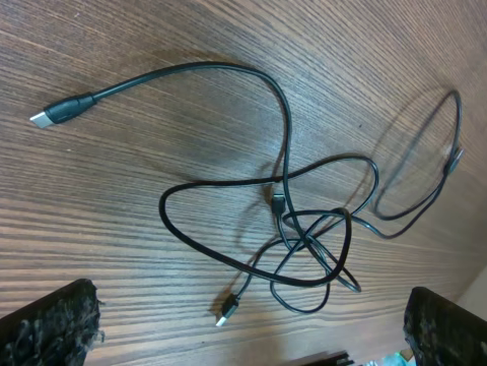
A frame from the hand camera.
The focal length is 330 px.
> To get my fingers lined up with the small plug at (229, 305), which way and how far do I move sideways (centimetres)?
left: 2.3
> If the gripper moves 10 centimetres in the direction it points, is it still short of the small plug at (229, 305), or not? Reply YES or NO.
YES
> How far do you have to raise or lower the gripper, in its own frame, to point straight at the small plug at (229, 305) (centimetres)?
down: 15.5
